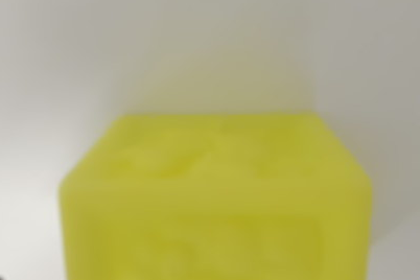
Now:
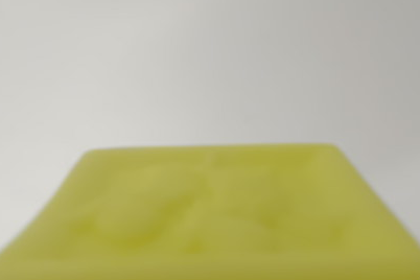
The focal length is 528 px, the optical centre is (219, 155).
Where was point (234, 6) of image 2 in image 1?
[249, 20]
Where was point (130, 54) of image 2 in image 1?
[17, 125]
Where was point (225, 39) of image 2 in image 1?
[227, 91]
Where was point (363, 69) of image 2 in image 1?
out of view
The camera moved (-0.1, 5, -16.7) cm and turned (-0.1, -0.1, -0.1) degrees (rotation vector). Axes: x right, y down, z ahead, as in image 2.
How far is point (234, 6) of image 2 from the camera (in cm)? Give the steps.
Match in image 1: (249, 20)
Lens distortion: small
With the camera's turn undone = (249, 20) rotated by (0.1, 0.1, 0.1) degrees = (250, 19)
Shift in x = 250 − 234 = 16 px
Pixels from centre = 250 − 219 = 31 px
Depth = (focal length × move right − pixels from centre × move ahead) / shift = (528 × (-0.1) − 31 × (-16.7)) / 16 = (-52.8 − (-517.7)) / 16 = 464.9 / 16 = 29.1 cm
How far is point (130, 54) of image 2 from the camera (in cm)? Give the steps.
Match in image 1: (17, 125)
Lens distortion: small
With the camera's turn undone = (17, 125) rotated by (0.1, 0.1, 0.1) degrees = (18, 124)
Shift in x = 18 − 130 = -112 px
Pixels from centre = 18 − 219 = -201 px
Depth = (focal length × move right − pixels from centre × move ahead) / shift = (528 × (-0.1) − (-201) × (-16.7)) / (-112) = (-52.8 − 3356.7) / (-112) = -3409.5 / (-112) = 30.4 cm
